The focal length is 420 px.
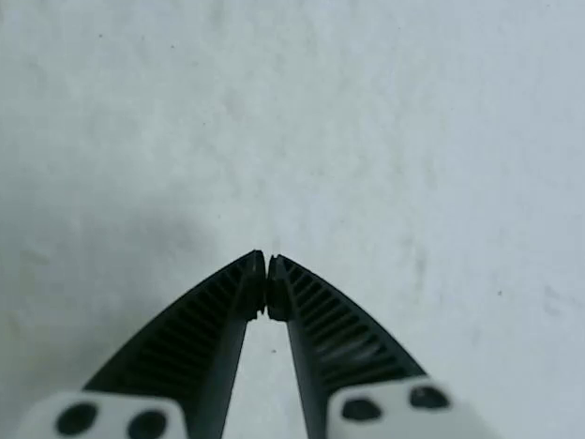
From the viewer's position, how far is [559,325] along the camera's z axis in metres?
0.233

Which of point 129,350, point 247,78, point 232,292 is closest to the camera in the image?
point 129,350

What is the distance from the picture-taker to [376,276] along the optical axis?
0.618 feet

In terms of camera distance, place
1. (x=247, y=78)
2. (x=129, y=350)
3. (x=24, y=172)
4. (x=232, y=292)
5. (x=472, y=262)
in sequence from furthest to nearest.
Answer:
(x=472, y=262)
(x=247, y=78)
(x=24, y=172)
(x=232, y=292)
(x=129, y=350)

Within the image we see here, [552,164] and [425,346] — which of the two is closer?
[425,346]

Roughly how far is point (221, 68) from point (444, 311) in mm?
148

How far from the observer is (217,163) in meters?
0.164

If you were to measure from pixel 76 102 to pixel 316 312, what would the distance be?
110 millimetres

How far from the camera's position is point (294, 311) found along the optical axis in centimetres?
10.4

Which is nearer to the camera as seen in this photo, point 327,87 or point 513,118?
point 327,87

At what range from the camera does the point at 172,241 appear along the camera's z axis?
6.05 inches

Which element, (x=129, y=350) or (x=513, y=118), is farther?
(x=513, y=118)

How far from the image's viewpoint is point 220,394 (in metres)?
0.094

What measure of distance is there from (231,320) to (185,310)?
11 millimetres

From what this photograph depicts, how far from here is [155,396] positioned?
0.080m

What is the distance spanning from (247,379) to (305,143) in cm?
9.7

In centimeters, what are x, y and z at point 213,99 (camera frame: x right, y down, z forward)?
(-3.1, -4.7, 16.7)

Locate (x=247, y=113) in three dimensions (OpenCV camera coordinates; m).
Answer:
(-0.018, -0.043, 0.172)

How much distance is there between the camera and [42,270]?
136 millimetres

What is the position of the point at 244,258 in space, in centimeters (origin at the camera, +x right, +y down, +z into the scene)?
(-1.5, 1.2, 13.1)

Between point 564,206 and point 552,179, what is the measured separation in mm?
17

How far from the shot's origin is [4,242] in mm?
133

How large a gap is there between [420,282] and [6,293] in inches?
6.39
